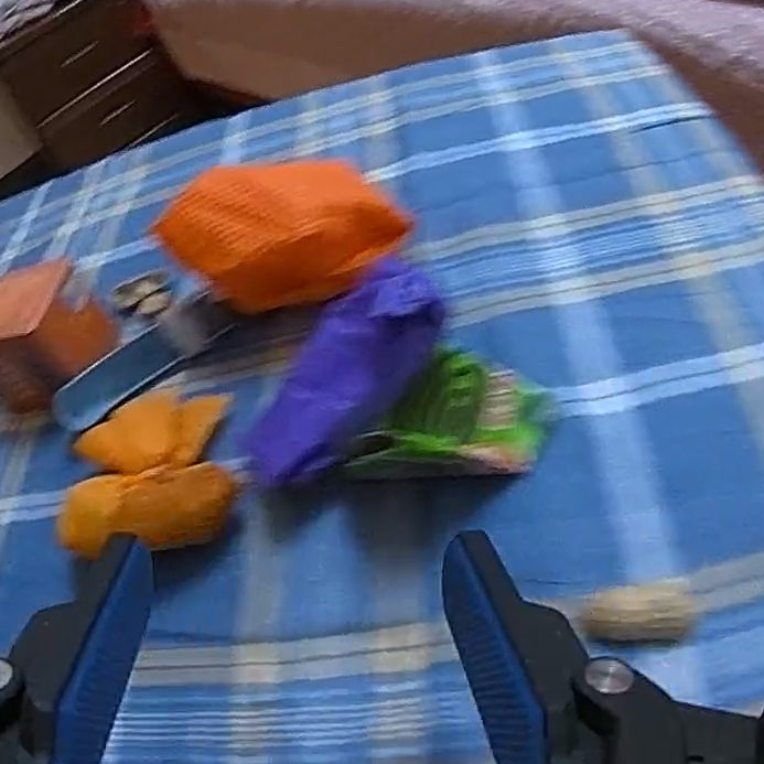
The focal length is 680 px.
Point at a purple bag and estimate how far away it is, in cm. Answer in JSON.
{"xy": [358, 359], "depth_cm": 19.1}
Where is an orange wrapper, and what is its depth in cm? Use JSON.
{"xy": [149, 481], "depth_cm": 19.7}
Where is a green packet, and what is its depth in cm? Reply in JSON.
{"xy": [458, 409], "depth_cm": 19.5}
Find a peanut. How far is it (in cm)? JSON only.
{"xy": [639, 615], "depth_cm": 13.7}
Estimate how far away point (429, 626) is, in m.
0.16
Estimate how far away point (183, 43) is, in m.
1.50
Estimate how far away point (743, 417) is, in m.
0.16
